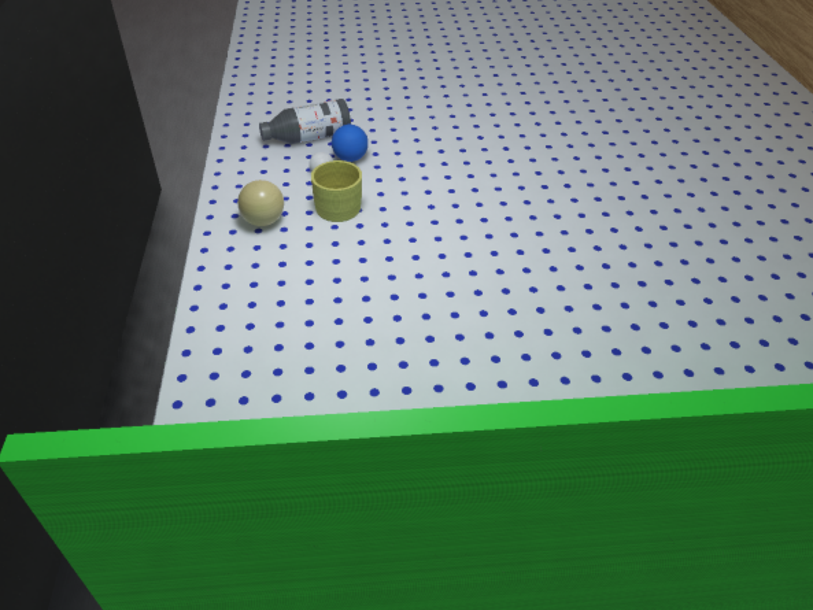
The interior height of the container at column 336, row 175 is 0.057 m.
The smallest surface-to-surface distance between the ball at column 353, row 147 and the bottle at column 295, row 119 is 0.025 m.
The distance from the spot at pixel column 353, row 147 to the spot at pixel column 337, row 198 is 0.142 m.
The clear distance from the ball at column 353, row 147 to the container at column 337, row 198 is 0.066 m.
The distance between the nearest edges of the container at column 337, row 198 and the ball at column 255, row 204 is 0.043 m.
